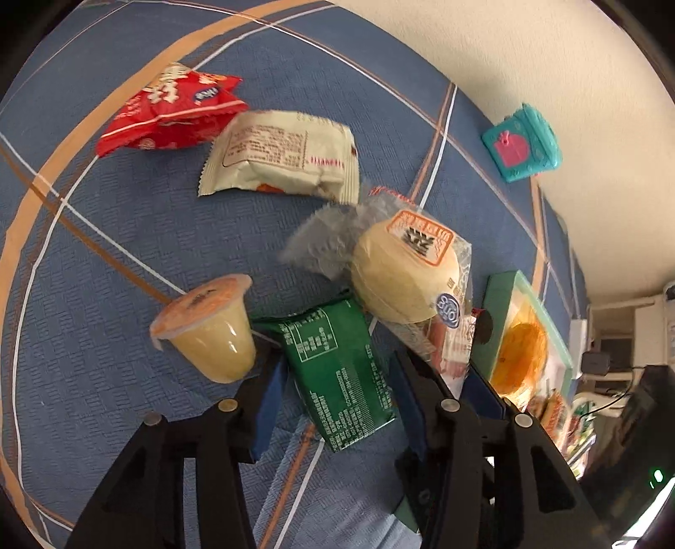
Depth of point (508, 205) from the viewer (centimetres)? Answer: 24.5 cm
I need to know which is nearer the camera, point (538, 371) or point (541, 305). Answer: Point (538, 371)
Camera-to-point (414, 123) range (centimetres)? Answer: 18.6 cm
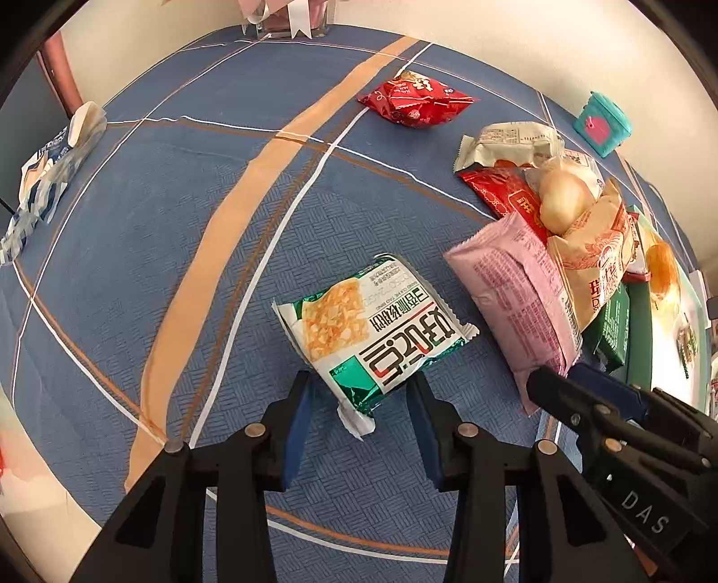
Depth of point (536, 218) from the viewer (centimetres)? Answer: 17.5 cm
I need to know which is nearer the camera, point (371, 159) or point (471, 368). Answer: Point (471, 368)
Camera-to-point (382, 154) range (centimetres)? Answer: 18.6 cm
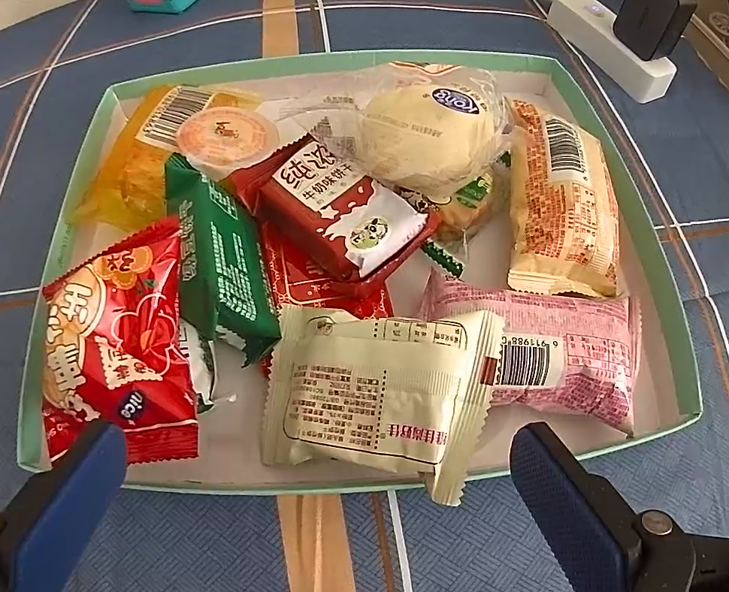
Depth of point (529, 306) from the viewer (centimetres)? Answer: 17.1 cm
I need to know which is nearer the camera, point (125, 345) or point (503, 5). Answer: Point (125, 345)
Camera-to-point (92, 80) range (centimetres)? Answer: 28.6 cm
